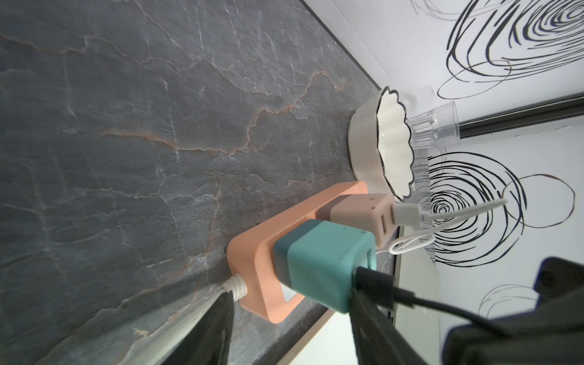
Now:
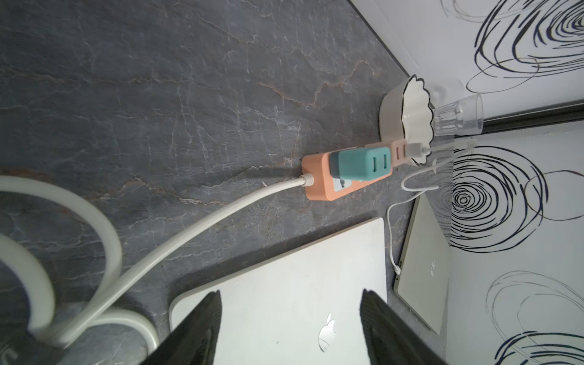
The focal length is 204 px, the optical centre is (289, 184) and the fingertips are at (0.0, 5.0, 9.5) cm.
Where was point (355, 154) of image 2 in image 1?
[316, 264]
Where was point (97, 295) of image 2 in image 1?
out of view
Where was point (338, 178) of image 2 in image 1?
[290, 288]
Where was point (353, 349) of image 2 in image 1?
out of view
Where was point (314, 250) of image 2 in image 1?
out of view
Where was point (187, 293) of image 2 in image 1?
out of view
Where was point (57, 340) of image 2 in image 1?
out of view
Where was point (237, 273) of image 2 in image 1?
out of view
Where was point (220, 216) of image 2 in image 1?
out of view
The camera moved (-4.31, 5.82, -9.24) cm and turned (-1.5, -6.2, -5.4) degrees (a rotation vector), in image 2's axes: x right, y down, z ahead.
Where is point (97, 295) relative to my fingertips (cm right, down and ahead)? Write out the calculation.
Same point in image 1: out of view, so can't triangulate
Depth by eye ≈ 10.4 cm
Right of the camera ≈ -9.9 cm
Down from the camera ≈ 5.3 cm
Offset = (right, down, depth) − fingertips = (-9.9, 5.3, 10.4) − (0.0, 5.0, 9.5) = (-9.9, 0.3, 0.9) cm
Would the fingertips close on that exact spot? no
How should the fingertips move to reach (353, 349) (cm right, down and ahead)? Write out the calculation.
Same point in image 1: out of view, so can't triangulate
Depth by eye ≈ 27.3 cm
Right of the camera ≈ 8.5 cm
Down from the camera ≈ 20.7 cm
Offset = (right, down, depth) − fingertips = (8.5, 20.7, 27.3) − (0.0, 5.0, 9.5) = (8.5, 15.7, 17.8) cm
Would the fingertips close on that exact spot? no
